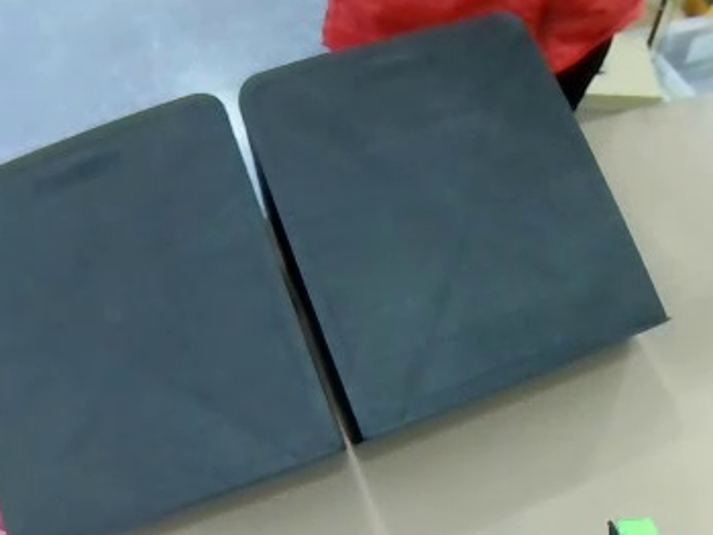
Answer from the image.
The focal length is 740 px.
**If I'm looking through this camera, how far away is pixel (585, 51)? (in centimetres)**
77.6 cm

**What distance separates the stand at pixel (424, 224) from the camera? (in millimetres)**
464 mm

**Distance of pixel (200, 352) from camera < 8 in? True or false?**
false

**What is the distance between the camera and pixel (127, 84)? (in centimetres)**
206.2 cm

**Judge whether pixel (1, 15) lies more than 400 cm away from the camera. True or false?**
false

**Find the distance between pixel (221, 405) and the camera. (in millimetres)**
425 mm

